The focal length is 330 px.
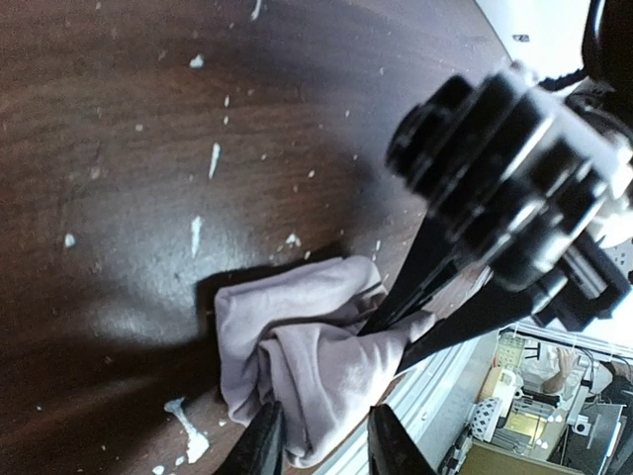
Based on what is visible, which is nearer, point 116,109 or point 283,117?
point 116,109

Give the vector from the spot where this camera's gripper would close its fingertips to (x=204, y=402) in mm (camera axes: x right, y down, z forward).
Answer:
(-42, 1, 7)

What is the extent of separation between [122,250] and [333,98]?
9.8cm

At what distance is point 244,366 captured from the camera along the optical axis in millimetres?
105

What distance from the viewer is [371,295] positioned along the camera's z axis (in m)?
0.153

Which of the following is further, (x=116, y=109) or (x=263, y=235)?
(x=263, y=235)

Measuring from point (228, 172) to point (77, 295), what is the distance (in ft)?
0.182

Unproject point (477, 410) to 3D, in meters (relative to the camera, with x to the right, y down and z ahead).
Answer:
(0.366, 0.394, 0.683)

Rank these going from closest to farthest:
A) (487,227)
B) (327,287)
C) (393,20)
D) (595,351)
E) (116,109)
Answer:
(487,227)
(116,109)
(327,287)
(393,20)
(595,351)

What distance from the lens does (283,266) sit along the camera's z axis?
12.1 centimetres

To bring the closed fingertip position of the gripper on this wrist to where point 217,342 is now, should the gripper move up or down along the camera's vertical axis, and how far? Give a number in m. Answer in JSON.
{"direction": "up", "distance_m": 0.021}

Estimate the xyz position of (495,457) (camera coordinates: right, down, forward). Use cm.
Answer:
(141.5, 175.9, 215.4)

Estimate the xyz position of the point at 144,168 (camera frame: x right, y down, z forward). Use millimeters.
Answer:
(-46, -20, 75)

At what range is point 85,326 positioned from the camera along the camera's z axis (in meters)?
0.067

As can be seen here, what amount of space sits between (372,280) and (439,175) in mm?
108

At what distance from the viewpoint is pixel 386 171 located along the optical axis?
16.9 cm

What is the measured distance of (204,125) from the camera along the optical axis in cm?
8.6

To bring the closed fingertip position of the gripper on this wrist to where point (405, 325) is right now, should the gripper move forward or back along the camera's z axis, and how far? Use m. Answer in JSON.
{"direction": "forward", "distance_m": 0.045}

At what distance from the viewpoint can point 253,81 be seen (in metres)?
0.095

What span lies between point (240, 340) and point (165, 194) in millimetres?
51

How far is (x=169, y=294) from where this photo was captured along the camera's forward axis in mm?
86

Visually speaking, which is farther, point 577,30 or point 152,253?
point 577,30

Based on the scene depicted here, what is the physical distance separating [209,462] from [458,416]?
1.931ft

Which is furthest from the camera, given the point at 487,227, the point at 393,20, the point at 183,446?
the point at 393,20

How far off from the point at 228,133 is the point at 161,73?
0.028 metres

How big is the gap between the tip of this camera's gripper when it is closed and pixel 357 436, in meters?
0.132

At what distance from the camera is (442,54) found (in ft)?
0.697
